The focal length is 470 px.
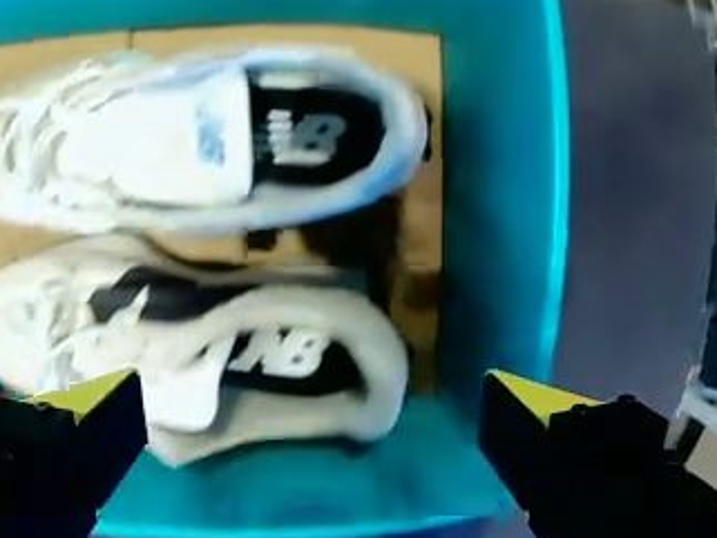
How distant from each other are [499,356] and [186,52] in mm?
269

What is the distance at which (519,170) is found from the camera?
0.714ft

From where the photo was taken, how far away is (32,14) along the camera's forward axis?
20.0 cm

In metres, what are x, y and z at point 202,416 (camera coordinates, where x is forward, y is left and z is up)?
(0.204, 0.071, -0.070)

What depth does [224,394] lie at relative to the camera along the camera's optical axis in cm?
26.1

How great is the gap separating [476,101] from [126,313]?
0.230 m

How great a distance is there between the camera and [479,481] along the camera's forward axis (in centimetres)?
25.0

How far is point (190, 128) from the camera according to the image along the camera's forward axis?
17.8 cm

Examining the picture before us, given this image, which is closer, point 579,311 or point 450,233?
point 450,233

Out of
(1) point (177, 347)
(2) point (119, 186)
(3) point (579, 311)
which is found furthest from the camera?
(3) point (579, 311)

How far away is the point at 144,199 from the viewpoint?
18.7 cm

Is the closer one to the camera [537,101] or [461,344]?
[537,101]

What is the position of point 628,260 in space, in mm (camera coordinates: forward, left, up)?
(376, -245, 1)

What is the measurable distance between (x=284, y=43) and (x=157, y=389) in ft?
0.735

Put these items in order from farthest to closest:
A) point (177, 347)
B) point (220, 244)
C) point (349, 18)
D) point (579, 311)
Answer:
point (579, 311) > point (220, 244) > point (349, 18) > point (177, 347)

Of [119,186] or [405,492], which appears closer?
[119,186]

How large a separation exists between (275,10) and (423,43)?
10.5 cm

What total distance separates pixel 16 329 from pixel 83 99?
0.158 meters

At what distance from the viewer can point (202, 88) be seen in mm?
174

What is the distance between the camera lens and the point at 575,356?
0.385 m

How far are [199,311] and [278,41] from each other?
178 mm

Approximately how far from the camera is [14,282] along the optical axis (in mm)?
236

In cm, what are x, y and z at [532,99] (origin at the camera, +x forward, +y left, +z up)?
(19.6, -8.2, 7.5)
